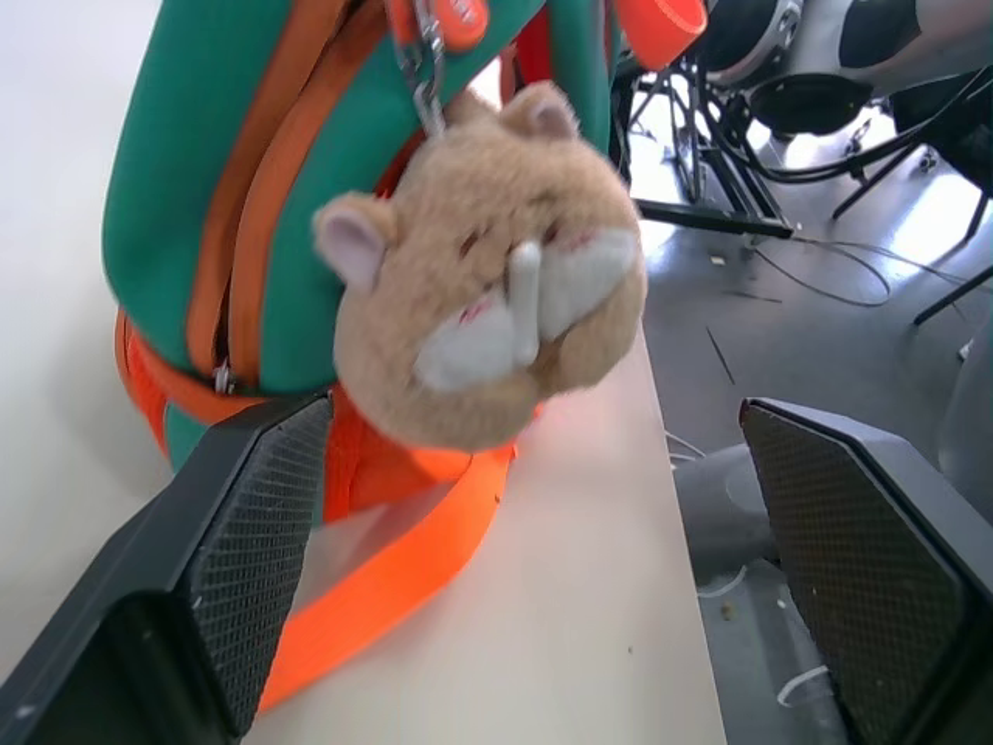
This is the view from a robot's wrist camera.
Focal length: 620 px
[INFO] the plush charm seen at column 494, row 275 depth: 118 millimeters.
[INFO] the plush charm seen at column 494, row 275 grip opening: 70 millimeters.
